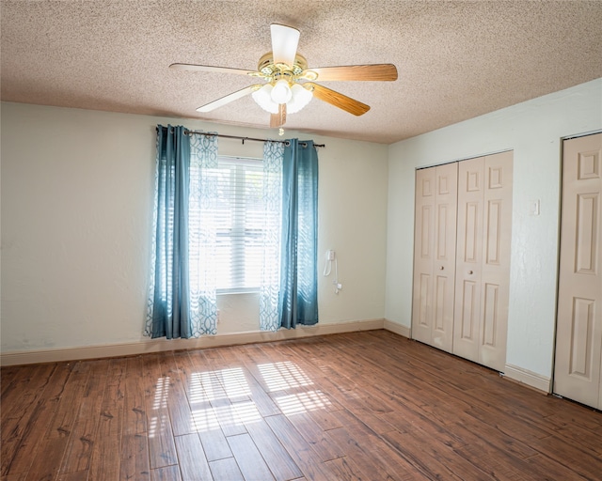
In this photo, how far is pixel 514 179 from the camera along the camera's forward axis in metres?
3.44

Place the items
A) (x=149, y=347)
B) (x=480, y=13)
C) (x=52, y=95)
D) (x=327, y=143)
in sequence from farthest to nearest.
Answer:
(x=327, y=143) → (x=149, y=347) → (x=52, y=95) → (x=480, y=13)

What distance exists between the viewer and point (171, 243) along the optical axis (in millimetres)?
3943

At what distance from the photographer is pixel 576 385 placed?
2.95 metres

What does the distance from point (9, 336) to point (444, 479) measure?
12.6 ft

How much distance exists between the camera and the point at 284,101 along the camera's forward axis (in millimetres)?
2158

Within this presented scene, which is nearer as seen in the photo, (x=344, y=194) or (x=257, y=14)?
(x=257, y=14)

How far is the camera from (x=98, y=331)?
12.6 feet

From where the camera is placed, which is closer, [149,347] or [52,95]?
[52,95]

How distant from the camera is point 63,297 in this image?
373 cm

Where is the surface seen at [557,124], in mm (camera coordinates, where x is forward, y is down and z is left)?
(3096, -945, -2086)

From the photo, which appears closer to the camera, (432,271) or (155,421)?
(155,421)

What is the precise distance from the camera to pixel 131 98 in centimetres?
342

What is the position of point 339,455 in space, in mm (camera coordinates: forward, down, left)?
(2242, 1267, -225)

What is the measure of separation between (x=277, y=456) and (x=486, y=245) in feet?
9.06

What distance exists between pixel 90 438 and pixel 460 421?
245 centimetres

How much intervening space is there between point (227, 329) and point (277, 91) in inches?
117

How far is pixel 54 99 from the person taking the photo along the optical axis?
11.3 feet

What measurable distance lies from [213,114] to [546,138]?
305cm

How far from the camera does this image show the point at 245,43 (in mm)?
2393

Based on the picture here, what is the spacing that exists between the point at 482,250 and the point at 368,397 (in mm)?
1874

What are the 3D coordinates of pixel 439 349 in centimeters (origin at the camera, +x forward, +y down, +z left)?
(428, 123, -156)

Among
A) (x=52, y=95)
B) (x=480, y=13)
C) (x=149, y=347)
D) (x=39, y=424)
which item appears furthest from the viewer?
(x=149, y=347)
